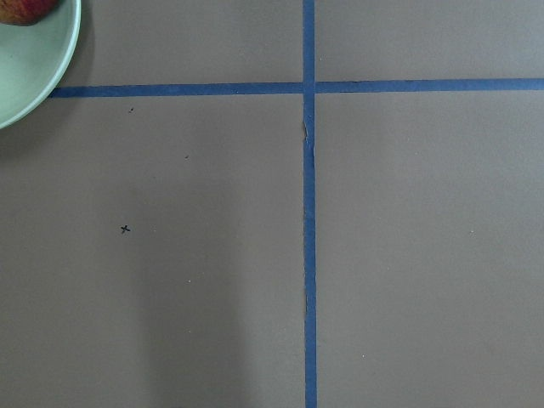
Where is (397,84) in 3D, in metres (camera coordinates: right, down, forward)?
(0.109, -0.103, 0.344)

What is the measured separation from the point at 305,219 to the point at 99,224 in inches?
7.28

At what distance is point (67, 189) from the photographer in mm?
353

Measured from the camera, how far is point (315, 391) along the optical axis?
350mm

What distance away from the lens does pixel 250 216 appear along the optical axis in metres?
0.35

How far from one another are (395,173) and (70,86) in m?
0.30

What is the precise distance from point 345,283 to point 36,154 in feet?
0.98

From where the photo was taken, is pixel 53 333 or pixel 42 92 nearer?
pixel 42 92

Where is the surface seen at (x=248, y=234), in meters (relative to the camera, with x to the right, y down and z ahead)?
(-0.022, 0.028, 0.350)

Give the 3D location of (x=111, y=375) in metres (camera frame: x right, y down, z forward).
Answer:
(-0.146, 0.156, 0.354)

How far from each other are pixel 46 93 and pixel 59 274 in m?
0.16

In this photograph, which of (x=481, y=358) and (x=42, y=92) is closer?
(x=42, y=92)

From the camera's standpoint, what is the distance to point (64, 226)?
353 millimetres

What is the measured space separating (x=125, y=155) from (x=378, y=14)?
256mm

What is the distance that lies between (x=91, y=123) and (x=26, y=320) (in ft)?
0.62

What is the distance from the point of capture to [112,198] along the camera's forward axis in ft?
1.15

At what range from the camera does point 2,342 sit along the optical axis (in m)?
0.36

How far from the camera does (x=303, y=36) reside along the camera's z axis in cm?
34.6

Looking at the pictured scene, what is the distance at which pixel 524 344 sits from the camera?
346 millimetres

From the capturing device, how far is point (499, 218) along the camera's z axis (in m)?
0.34
